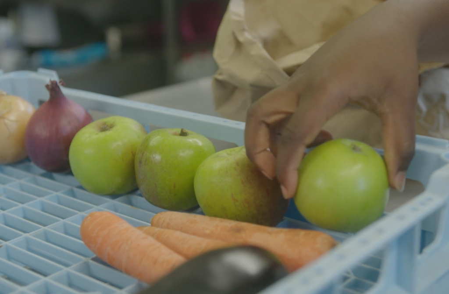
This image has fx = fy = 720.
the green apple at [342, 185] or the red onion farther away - the red onion
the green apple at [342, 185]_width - 7.7 cm
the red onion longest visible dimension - 9.4 cm
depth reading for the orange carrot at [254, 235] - 57.8 cm
